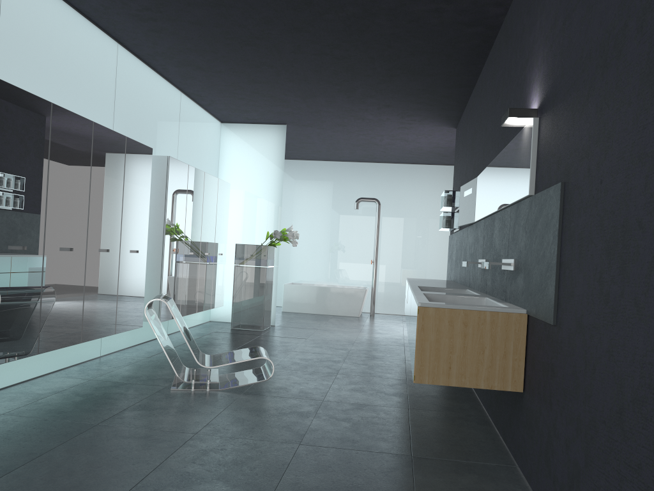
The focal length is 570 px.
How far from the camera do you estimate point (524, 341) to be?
382 centimetres

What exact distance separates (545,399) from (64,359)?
16.2ft

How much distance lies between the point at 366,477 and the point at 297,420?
1.23 meters

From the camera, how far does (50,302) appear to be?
5113 millimetres

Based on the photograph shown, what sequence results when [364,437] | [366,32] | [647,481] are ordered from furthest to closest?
[366,32]
[364,437]
[647,481]

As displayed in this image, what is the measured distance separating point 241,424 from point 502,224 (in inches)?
109

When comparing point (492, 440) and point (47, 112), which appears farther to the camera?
point (47, 112)

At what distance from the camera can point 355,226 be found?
1427 centimetres

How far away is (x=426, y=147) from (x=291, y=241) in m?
4.03

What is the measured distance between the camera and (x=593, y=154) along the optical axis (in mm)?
2717

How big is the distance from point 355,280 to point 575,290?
1141 cm

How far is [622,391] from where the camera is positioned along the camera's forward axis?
7.25 ft

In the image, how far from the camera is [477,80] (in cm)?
747

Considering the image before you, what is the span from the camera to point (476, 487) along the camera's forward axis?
3.49m

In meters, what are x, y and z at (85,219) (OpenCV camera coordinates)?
(-2.39, -0.38, 5.60)

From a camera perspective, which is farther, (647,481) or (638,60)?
(638,60)

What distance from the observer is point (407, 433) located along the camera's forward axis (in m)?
4.49

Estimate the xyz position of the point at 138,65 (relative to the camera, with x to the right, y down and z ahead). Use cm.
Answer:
(-245, -249, 734)

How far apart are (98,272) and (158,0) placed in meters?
2.79

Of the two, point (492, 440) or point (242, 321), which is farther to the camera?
point (242, 321)

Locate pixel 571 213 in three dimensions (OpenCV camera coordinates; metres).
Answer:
(1.30, -0.24, 3.01)

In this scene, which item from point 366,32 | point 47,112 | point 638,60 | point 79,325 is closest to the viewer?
point 638,60

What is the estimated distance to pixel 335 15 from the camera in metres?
5.68
